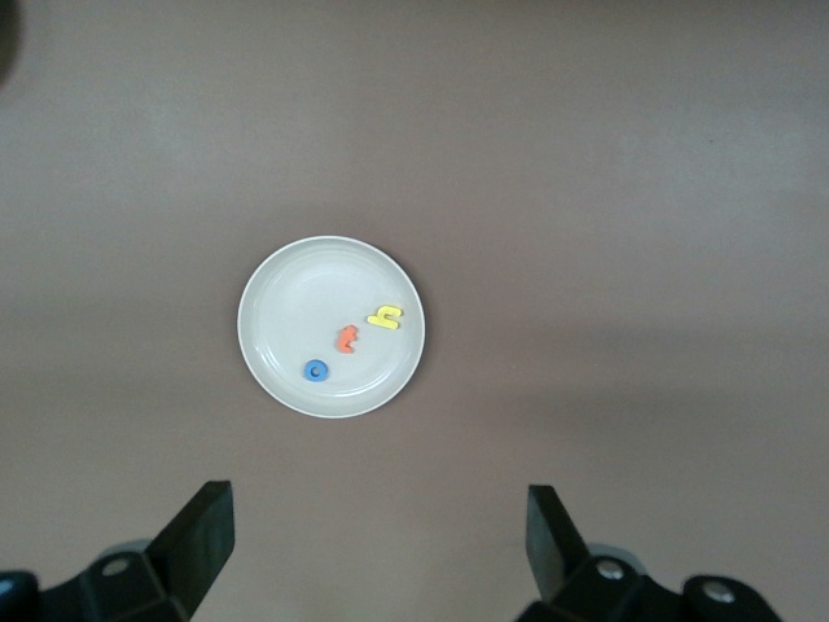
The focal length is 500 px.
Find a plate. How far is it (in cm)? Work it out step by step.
Pixel: (332, 323)
Edge pixels: (237, 327), (424, 327)
Span in the image = 424 - 237 = 187 px
Actual span ≈ 19.9 cm
Depth = focal length × actual span / span in the image = 500 × 19.9 / 187 = 53.2 cm
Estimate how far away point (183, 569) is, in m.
0.117
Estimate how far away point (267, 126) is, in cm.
51.7
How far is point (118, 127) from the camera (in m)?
0.516
